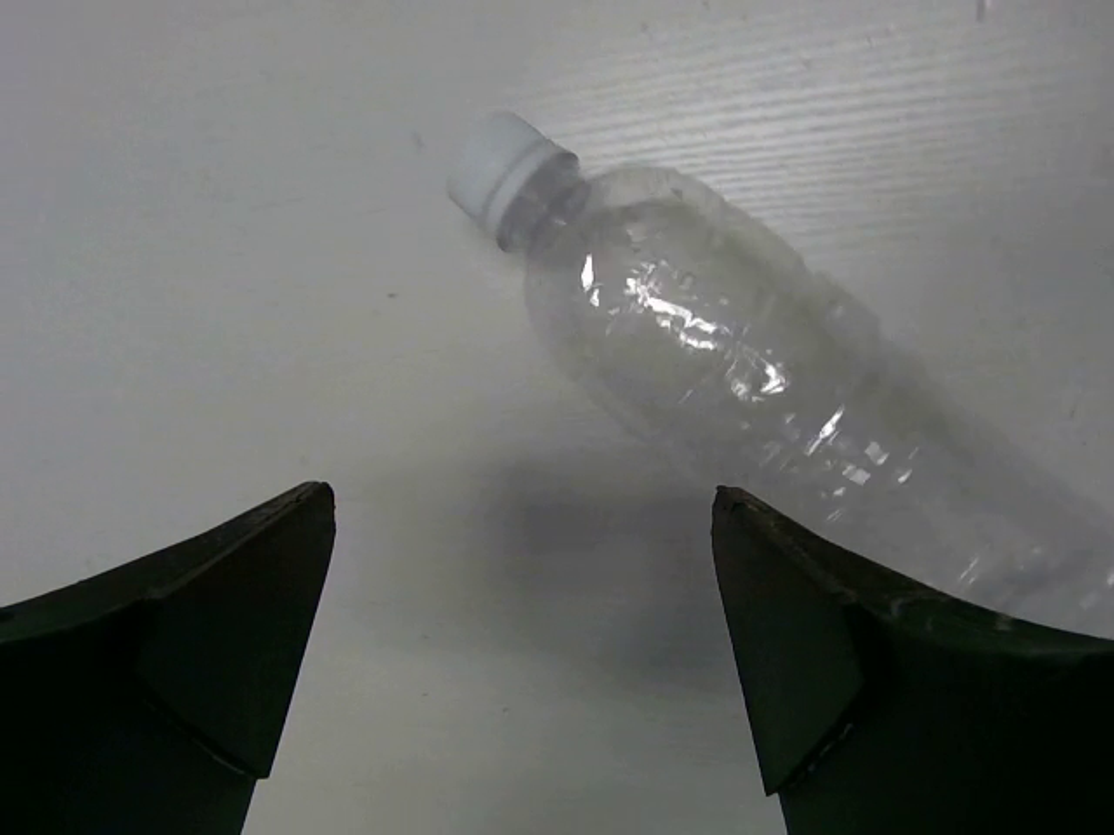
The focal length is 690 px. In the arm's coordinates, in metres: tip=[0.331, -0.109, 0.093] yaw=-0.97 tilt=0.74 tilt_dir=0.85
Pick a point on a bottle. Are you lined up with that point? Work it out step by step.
Bottle: pixel (683, 313)
Spot straight below the gripper: (584, 430)
Gap right in the image: about 0.032 m
Gap up in the image: about 0.039 m
Image right, in the arm's axes = (cos(yaw), sin(yaw)) = (cos(-0.97), sin(-0.97)) = (0.565, -0.825)
Image up, in the arm's axes = (-sin(yaw), cos(yaw)) = (0.825, 0.565)
Move = gap right * image right + gap up * image up = 0.032 * (0.565, -0.825) + 0.039 * (0.825, 0.565) = (0.050, -0.004) m
New position = tip + move = (0.331, -0.109) + (0.050, -0.004) = (0.381, -0.113) m
Distance to move = sqrt(0.050^2 + (-0.004)^2) = 0.050 m
Lined up (within 0.02 m)? 0.050 >= 0.02, so no
